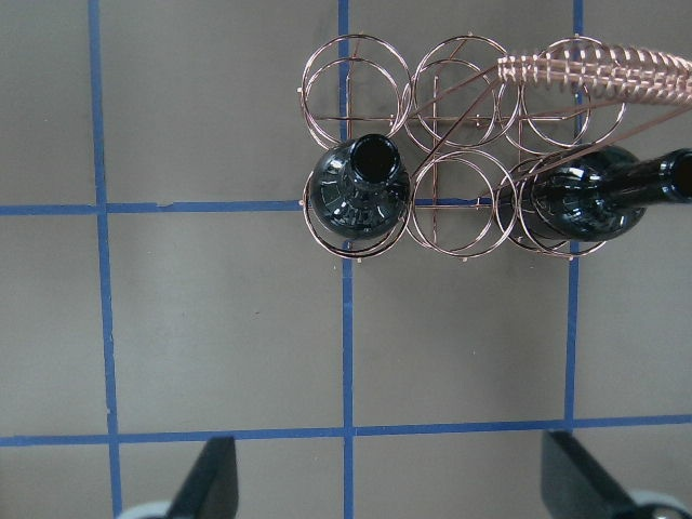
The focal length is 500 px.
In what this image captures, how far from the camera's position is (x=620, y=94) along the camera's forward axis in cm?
19.5

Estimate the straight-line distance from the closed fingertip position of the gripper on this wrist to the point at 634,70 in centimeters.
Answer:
16.6

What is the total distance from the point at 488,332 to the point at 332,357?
16.7 cm

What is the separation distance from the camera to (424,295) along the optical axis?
0.523m

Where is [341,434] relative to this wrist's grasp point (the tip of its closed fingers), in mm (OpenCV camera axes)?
(-23, 130, 373)

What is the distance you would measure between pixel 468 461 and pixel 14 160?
1.843ft

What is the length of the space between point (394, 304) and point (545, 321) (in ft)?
0.535

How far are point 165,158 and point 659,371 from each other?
1.863 feet

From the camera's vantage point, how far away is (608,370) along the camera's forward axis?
0.540m

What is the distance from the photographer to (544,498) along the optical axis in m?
0.144

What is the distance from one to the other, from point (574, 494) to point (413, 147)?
0.420m

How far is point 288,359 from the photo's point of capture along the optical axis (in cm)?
52.3

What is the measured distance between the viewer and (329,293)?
518mm

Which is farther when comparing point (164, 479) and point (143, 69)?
point (164, 479)

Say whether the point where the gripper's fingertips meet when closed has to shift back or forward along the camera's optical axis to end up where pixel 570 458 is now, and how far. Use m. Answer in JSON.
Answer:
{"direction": "back", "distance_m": 0.033}

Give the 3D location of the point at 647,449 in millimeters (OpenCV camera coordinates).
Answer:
(326, 214, 550)

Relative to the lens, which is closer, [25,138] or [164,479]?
[25,138]

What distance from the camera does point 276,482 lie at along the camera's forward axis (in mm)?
534

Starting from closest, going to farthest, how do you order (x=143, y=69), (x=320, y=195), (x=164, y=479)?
1. (x=320, y=195)
2. (x=143, y=69)
3. (x=164, y=479)

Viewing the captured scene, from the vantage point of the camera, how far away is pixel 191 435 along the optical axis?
52.6cm

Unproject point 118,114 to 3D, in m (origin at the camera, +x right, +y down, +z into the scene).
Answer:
(-0.231, -0.140, 0.492)

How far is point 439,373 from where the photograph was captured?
53.2 centimetres

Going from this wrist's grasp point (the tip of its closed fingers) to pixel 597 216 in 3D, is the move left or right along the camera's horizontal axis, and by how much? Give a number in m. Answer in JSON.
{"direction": "right", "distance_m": 0.159}

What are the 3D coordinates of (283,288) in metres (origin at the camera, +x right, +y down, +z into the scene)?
(-0.071, 0.033, 0.516)

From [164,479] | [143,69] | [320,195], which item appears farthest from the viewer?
[164,479]

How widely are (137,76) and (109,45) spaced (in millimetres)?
39
